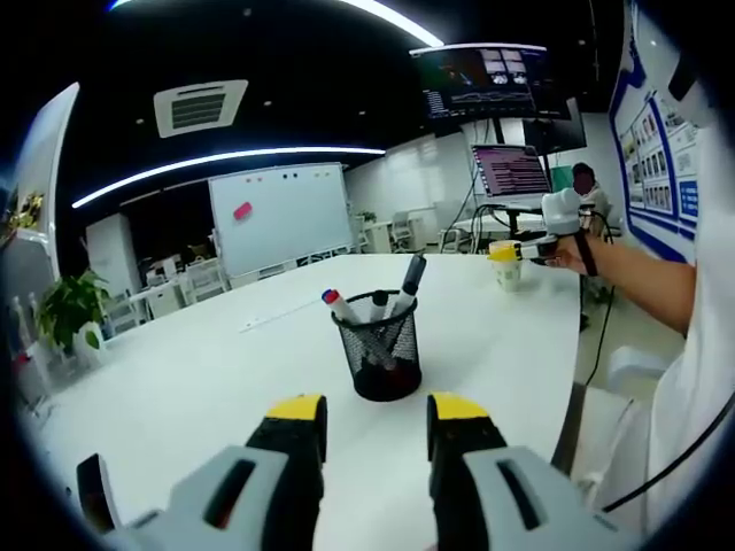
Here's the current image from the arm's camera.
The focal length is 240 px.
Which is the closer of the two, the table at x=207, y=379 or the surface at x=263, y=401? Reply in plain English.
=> The table at x=207, y=379 and the surface at x=263, y=401 differ in depth, and the closer of them is the surface at x=263, y=401.
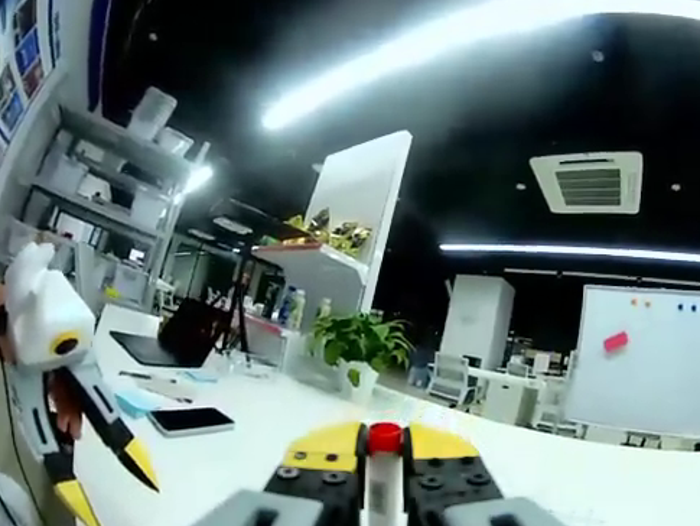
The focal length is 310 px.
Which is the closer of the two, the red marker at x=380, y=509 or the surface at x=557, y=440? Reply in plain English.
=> The red marker at x=380, y=509 and the surface at x=557, y=440 differ in depth, and the closer of them is the red marker at x=380, y=509.
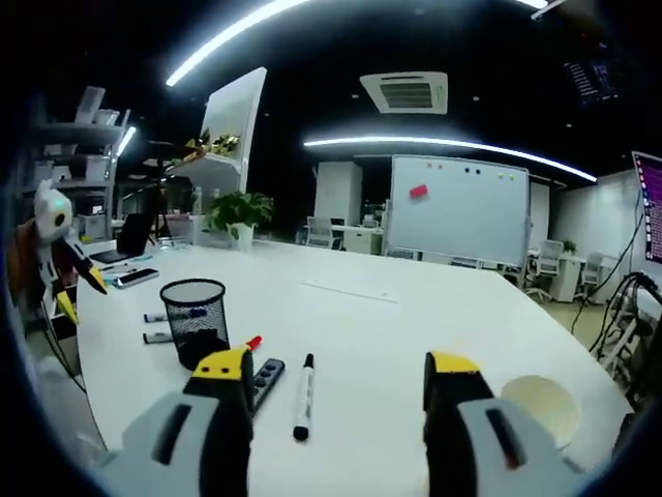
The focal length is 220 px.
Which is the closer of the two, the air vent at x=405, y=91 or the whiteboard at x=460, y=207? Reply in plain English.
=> The air vent at x=405, y=91 and the whiteboard at x=460, y=207 differ in depth, and the closer of them is the whiteboard.
